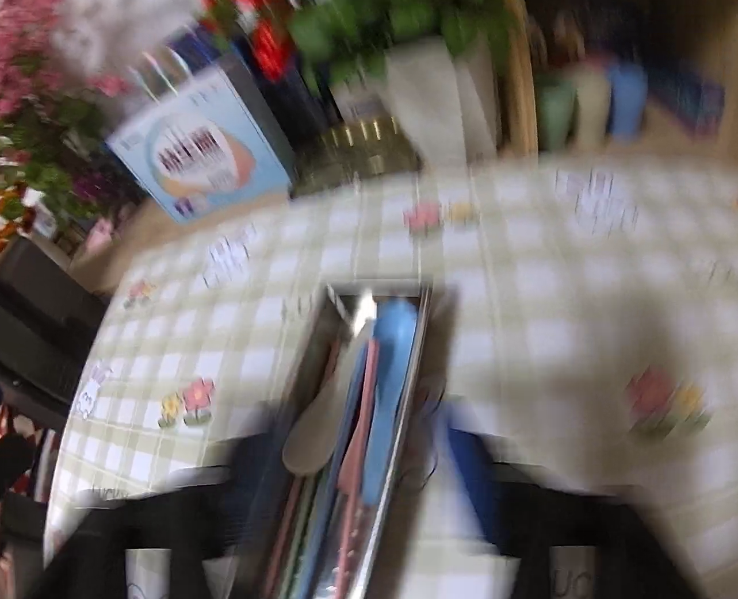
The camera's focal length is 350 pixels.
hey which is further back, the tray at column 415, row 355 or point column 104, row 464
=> point column 104, row 464
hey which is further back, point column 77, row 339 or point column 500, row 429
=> point column 77, row 339
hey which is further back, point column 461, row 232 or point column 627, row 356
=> point column 461, row 232
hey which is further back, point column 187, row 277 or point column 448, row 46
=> point column 187, row 277
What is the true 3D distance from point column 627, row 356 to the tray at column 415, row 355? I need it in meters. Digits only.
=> 0.172
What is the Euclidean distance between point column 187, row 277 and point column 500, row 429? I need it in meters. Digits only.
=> 0.437
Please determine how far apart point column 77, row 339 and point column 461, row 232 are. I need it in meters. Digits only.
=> 0.791
